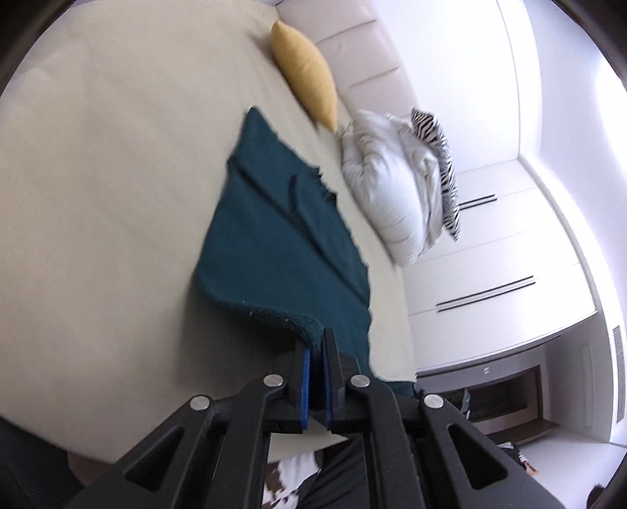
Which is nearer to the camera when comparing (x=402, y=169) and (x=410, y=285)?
(x=402, y=169)

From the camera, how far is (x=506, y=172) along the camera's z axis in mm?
1922

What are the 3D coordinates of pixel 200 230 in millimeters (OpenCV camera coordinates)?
(-103, -36, 200)

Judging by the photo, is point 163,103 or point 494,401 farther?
point 494,401

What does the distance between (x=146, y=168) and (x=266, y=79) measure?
0.45m

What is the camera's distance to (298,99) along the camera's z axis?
1.992 feet

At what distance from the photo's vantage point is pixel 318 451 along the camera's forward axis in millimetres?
360

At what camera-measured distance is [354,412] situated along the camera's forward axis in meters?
0.07

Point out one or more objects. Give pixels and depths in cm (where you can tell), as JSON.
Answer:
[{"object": "teal cloth", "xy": [274, 235], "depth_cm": 30.8}, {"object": "bed", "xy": [98, 176]}, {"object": "striped pillow", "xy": [443, 165], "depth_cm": 76.3}, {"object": "headboard", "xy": [368, 51]}, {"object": "yellow cushion", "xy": [306, 74], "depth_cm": 52.2}]

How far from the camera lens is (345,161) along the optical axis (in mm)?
874

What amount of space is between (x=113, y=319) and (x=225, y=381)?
0.11 m

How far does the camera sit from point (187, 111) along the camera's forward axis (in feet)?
0.66

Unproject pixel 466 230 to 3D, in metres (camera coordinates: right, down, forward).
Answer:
(1.502, -0.389, 2.015)

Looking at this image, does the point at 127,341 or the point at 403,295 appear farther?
the point at 403,295

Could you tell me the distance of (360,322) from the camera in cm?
51.2

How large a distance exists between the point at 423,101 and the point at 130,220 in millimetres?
2340

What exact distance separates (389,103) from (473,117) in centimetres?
98.5

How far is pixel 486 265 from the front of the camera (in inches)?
69.88
